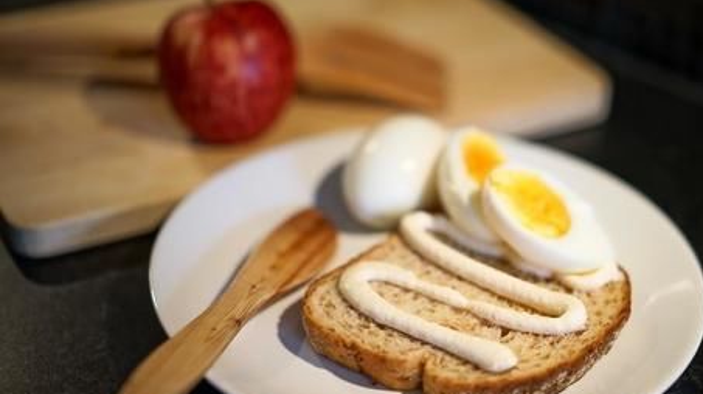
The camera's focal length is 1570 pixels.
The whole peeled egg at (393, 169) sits 667mm from the camera.
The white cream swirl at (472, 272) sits 615mm from the camera.
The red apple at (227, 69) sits 711mm from the camera.
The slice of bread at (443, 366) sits 572mm from the camera.
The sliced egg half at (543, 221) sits 624mm from the camera.
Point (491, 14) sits 869mm from the camera.
